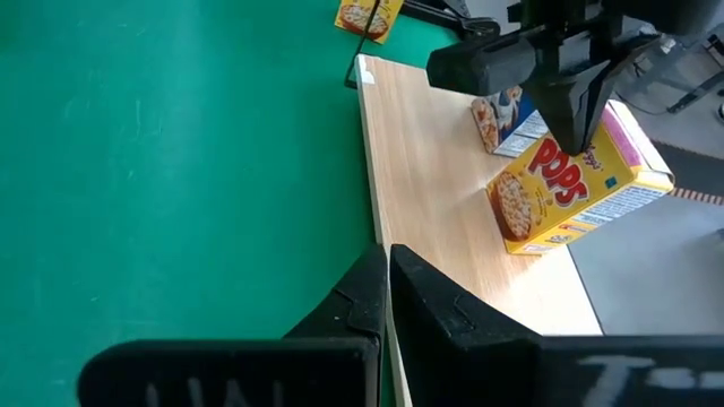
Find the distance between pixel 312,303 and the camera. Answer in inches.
11.2 in
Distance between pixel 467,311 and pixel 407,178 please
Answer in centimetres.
26.8 cm
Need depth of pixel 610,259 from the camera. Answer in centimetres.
169.3 cm
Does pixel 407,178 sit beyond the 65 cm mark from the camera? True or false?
false
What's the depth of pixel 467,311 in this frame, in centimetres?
6.7 cm
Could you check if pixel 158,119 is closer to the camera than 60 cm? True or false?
true
